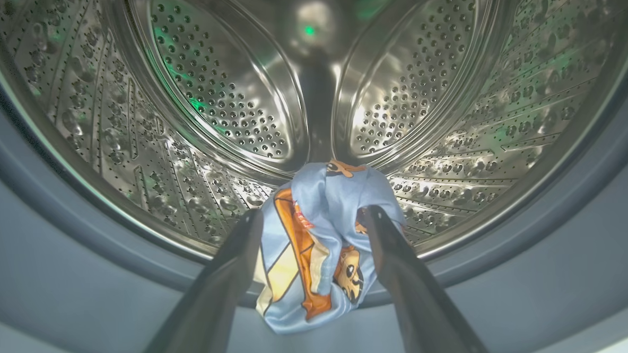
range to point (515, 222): 0.151 m
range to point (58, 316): 0.106 m
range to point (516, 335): 0.121 m
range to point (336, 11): 0.349 m
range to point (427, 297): 0.062 m
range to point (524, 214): 0.148 m
